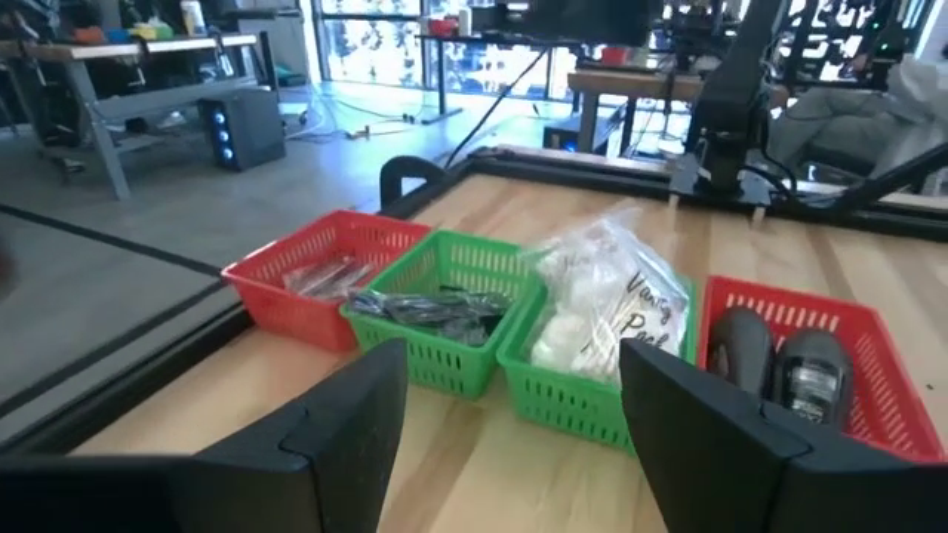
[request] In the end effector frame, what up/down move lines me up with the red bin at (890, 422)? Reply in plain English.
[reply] In tool coordinates, the vertical delta from the gripper's pointing axis to the red bin at (890, 422) is 0.118 meters down.
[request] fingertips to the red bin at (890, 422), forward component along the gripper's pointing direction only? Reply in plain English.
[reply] In the pointing direction, the distance still to close between the jaws and the red bin at (890, 422) is 0.129 meters.
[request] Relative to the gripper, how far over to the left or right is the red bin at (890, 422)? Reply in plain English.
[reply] The side-to-side move that centers the gripper on the red bin at (890, 422) is 0.225 meters to the right.
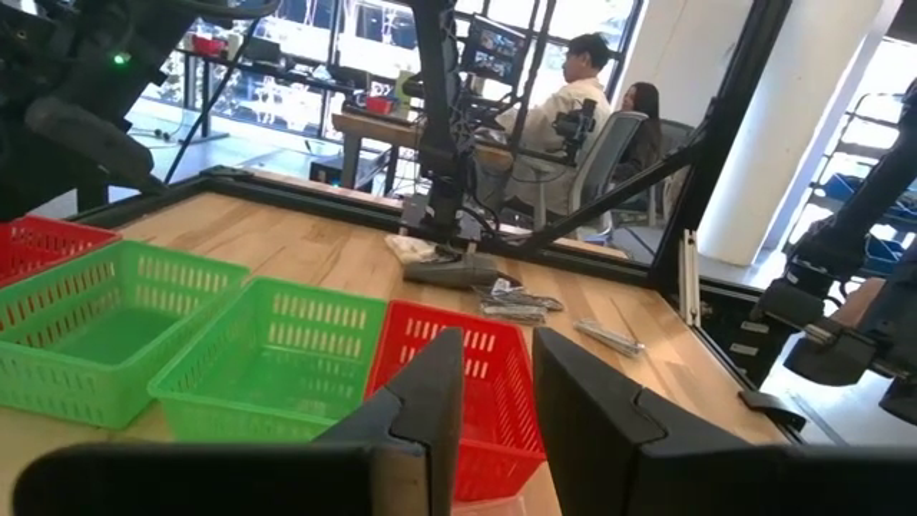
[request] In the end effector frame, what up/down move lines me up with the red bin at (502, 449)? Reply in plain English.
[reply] In tool coordinates, the vertical delta from the gripper's pointing axis to the red bin at (502, 449) is 0.130 meters down.
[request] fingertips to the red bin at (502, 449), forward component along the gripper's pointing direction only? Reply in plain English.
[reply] In the pointing direction, the distance still to close between the jaws and the red bin at (502, 449) is 0.110 meters.
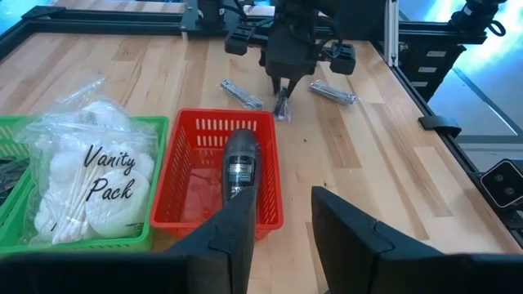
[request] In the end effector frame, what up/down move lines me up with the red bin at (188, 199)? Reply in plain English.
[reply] In tool coordinates, the vertical delta from the gripper's pointing axis to the red bin is 0.101 meters down.
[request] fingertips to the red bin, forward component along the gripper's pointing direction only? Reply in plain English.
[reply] In the pointing direction, the distance still to close between the jaws and the red bin is 0.166 meters.
